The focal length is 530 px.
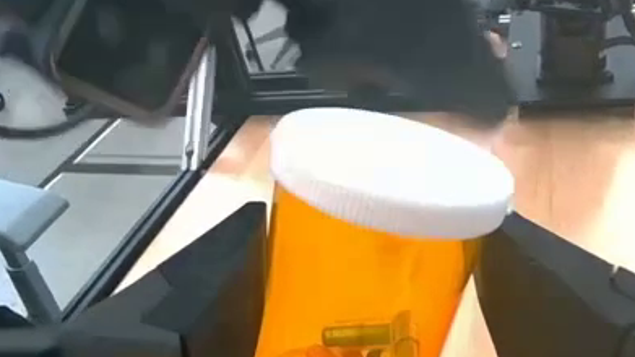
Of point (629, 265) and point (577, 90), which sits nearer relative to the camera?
point (629, 265)

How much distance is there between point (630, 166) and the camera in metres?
0.400

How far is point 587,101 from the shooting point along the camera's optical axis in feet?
1.487

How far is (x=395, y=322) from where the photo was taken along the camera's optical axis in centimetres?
9.0

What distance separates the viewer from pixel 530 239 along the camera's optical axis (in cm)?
8.2

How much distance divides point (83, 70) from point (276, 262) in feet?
0.333

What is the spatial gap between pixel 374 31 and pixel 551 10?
0.363 metres

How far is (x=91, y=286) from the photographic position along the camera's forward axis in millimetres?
434

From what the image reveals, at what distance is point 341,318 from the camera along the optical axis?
0.296ft

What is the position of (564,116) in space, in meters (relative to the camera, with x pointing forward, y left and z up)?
(0.472, -0.228, 0.058)

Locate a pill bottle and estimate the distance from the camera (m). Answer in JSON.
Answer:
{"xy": [374, 281], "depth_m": 0.087}

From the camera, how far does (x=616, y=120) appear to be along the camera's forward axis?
0.447m

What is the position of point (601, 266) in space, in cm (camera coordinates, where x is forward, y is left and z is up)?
(7.1, -3.9, -1.2)

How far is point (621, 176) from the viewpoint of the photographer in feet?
1.296

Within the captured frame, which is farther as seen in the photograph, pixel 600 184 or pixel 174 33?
pixel 600 184

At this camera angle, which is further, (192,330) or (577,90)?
(577,90)

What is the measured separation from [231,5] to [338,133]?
0.086 meters

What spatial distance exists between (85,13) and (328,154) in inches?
4.02
